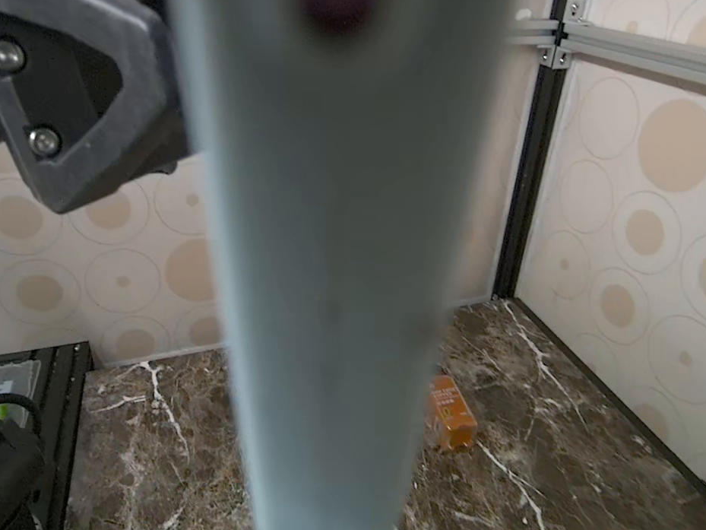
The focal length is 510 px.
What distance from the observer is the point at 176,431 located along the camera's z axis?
2.098 ft

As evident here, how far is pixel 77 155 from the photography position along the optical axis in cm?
12.8

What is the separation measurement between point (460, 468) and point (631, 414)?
277 mm

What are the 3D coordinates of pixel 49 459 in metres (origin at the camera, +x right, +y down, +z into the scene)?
(-0.360, 0.215, 0.590)

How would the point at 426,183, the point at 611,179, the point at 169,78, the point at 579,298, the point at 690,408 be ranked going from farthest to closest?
the point at 579,298 → the point at 611,179 → the point at 690,408 → the point at 169,78 → the point at 426,183

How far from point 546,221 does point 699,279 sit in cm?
26.8

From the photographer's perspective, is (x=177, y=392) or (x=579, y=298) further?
(x=579, y=298)

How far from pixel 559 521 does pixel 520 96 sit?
56.9 cm

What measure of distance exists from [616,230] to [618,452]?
28.4 cm

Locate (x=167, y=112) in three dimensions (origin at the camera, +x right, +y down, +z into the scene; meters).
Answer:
(-0.039, -0.030, 0.104)

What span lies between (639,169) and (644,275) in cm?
13.5

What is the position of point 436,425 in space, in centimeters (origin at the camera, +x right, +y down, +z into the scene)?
(10.4, 18.9, 65.9)

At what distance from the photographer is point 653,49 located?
2.044ft

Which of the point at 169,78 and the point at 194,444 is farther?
the point at 194,444

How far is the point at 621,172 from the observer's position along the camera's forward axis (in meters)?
0.732

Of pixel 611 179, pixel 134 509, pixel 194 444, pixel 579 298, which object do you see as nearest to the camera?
pixel 134 509

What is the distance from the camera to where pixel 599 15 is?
732 millimetres

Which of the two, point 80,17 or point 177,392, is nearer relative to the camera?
point 80,17

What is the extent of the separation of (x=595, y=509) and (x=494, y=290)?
1.462 ft

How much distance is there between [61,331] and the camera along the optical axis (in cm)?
74.0

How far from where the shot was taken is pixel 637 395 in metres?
0.750

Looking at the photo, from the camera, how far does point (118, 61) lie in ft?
0.334

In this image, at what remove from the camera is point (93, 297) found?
0.734 m
